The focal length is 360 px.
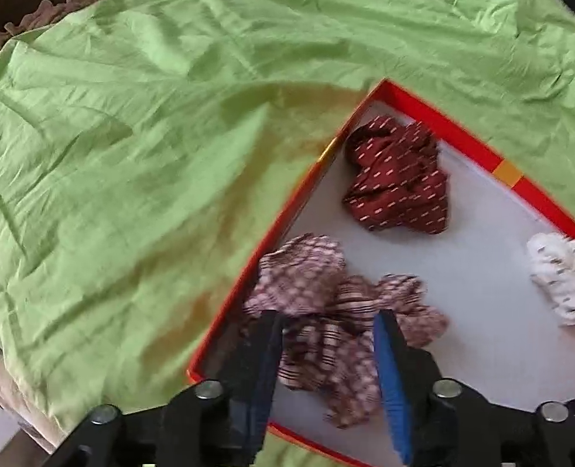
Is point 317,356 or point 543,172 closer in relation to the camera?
point 317,356

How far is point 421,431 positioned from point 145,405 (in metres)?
0.116

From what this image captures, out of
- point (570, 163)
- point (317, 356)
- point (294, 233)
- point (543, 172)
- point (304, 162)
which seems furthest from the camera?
point (570, 163)

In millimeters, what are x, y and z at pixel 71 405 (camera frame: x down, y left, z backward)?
(76, 100, -127)

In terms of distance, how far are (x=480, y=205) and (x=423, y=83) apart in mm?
159

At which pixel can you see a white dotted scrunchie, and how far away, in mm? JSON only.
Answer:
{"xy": [570, 278], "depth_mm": 193}

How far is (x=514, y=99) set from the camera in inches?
16.67

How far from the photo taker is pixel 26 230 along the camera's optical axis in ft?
0.511

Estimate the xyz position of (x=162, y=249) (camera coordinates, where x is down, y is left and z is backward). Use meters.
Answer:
(0.008, 0.061, -0.168)

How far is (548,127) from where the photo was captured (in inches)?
17.02

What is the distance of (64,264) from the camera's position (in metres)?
0.152

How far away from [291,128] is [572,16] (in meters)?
0.660

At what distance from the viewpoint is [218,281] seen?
6.59 inches

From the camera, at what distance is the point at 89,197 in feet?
0.562

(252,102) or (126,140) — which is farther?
(252,102)

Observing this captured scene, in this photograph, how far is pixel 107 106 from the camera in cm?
19.8

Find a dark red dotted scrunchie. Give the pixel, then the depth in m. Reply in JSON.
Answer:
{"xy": [397, 182], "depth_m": 0.199}

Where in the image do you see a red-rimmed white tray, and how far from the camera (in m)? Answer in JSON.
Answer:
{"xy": [508, 174], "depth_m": 0.270}

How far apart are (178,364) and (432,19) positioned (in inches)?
20.82

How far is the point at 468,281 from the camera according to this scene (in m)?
0.207

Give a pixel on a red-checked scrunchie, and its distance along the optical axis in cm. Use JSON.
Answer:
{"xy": [332, 305], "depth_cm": 14.0}
